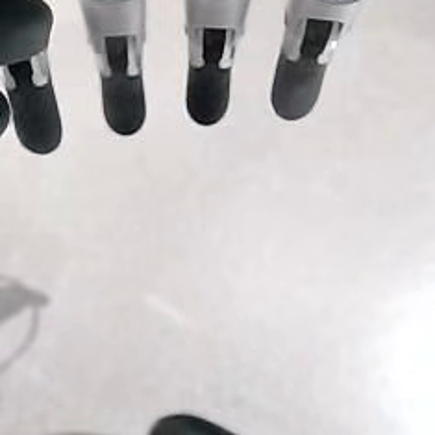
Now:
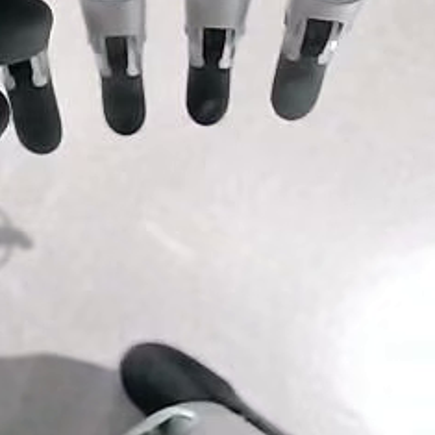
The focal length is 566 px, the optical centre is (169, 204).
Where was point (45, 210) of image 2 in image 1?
[58, 292]
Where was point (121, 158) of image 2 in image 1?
[125, 232]
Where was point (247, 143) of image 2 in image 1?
[246, 198]
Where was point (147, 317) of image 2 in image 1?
[169, 389]
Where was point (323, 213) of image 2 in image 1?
[327, 263]
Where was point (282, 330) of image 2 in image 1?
[304, 385]
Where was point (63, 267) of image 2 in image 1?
[82, 347]
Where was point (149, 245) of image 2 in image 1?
[162, 315]
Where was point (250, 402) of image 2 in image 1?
out of view
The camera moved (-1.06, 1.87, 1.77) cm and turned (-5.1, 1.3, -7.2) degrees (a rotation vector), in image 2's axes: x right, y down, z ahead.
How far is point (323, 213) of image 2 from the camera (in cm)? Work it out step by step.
In image 1: (327, 263)
Lens distortion: small
Corrected for the turn = (327, 263) rotated by (5.1, -1.3, 7.2) degrees = (307, 231)
Parallax in y = 231 - 213 = 18 px
Pixels from centre = 231 - 204 = 27 px
Depth = (focal length * move down - pixels from centre * move ahead) / parallax = (566 * 1.87 - 27 * 1.77) / 18 = (1058.42 - 47.79) / 18 = 1010.63 / 18 = 56.1 cm
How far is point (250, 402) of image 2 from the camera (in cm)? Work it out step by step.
In image 1: out of view, so can't triangulate
Estimated depth ~ 53.6 cm
